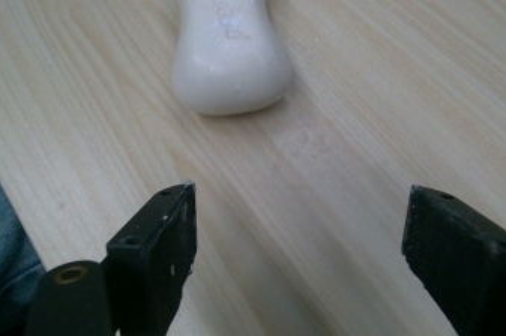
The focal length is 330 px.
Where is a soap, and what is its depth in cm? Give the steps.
Position in the image: (230, 60)
Opposite edges: (174, 57), (289, 57)
Apparent size = 289 - 174 = 115 px
True size ~ 4.8 cm
Depth = focal length * true size / apparent size = 330 * 4.8 / 115 = 13.8 cm
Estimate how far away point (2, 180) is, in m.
0.144
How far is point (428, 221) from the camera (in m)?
0.086
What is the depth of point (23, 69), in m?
0.161
